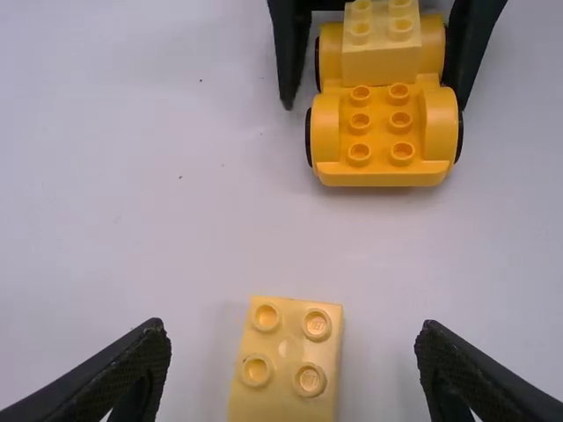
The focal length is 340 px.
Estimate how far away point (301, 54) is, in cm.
17.4
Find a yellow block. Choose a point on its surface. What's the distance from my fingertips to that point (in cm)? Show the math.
Where the fingertips would meet: pixel (290, 338), depth ≈ 9.5 cm
Yellow block: pixel (288, 360), depth ≈ 10.7 cm
Ahead = object depth - fingertip depth = 10.7 - 9.5 = 1.2 cm
Right of the fingertips ≈ -0.1 cm
Down from the fingertips ≈ 1.1 cm
Straight-line distance = √(ahead² + right² + down²) = √(1.2² + (-0.1)² + 1.1²) = 1.6 cm
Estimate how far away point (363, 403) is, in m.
0.117
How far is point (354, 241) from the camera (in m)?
0.145
